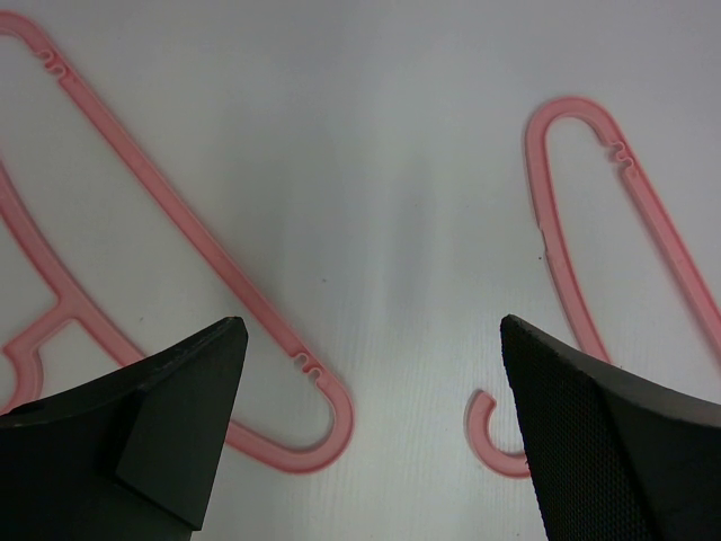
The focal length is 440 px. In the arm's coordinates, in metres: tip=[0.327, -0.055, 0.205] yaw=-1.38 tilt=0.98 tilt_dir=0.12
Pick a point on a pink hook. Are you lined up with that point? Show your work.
Pink hook: pixel (73, 304)
Where the gripper would land if lowered vertically: (345, 323)
Gap right in the image: about -0.198 m
Gap up in the image: about 0.014 m
Image right, in the arm's axes = (cos(yaw), sin(yaw)) = (cos(-1.38), sin(-1.38)) = (0.190, -0.982)
Image up, in the arm's axes = (-sin(yaw), cos(yaw)) = (0.982, 0.190)
Move = gap right * image right + gap up * image up = -0.198 * (0.190, -0.982) + 0.014 * (0.982, 0.190) = (-0.024, 0.197) m
Goal = tip + move = (0.327, -0.055) + (-0.024, 0.197) = (0.303, 0.142) m
Length of the move = sqrt((-0.024)^2 + 0.197^2) = 0.198 m
Lined up (within 0.02 m)? 0.198 >= 0.02, so no
